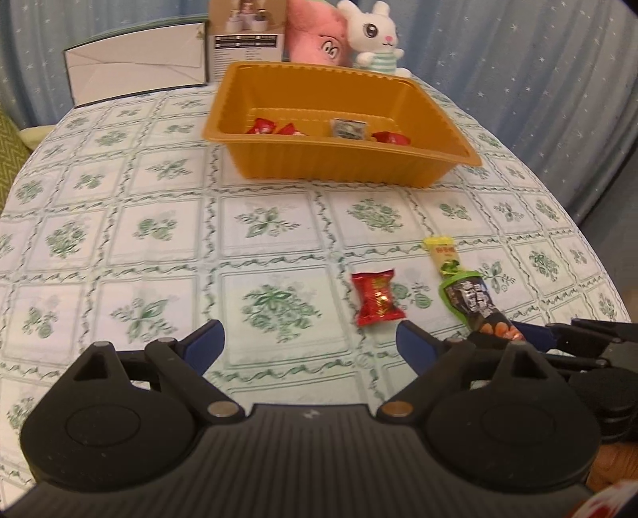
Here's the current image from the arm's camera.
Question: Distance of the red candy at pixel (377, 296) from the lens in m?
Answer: About 0.198 m from the camera.

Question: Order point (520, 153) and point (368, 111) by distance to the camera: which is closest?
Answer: That's point (368, 111).

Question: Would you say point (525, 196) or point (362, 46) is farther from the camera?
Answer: Point (362, 46), by depth.

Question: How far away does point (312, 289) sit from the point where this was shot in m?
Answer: 0.216 m or so.

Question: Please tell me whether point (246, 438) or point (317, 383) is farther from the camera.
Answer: Point (317, 383) lies farther out.

